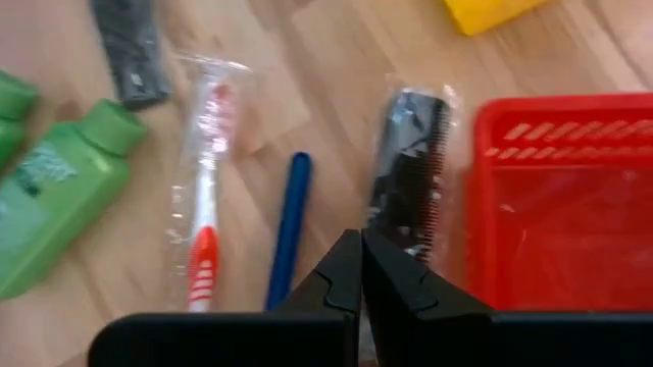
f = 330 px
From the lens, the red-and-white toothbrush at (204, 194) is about 15.0 centimeters away.
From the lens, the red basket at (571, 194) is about 14.6 centimeters away.
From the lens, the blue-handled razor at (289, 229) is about 14.8 centimeters away.
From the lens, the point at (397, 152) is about 15.1 centimeters away.
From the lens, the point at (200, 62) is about 16.5 centimeters away.
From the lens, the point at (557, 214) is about 14.6 centimeters away.
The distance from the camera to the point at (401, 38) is 15.7 centimeters.
